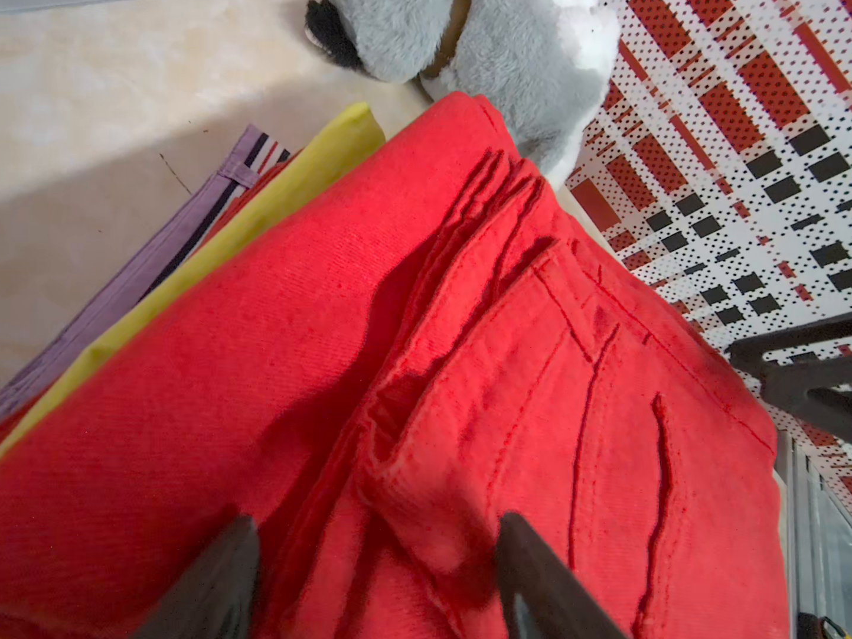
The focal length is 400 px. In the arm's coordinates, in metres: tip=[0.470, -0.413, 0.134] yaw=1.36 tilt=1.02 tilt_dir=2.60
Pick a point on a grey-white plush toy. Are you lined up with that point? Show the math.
Grey-white plush toy: at (501, 29)
Where the gripper would land, going straight down: (371, 534)
Error right in the picture: about 0.113 m
Error up in the picture: about 0.304 m
Picture right, in the arm's axes = (cos(yaw), sin(yaw)) = (cos(1.36), sin(1.36)) = (0.209, 0.978)
Picture up, in the arm's axes = (-sin(yaw), cos(yaw)) = (-0.978, 0.209)
Move = error right * picture right + error up * picture up = 0.113 * (0.209, 0.978) + 0.304 * (-0.978, 0.209) = (-0.274, 0.174) m
Goal = tip + move = (0.470, -0.413) + (-0.274, 0.174) = (0.196, -0.239) m
Distance to move = sqrt((-0.274)^2 + 0.174^2) = 0.325 m
Lined up (within 0.02 m)? 0.325 >= 0.02, so no
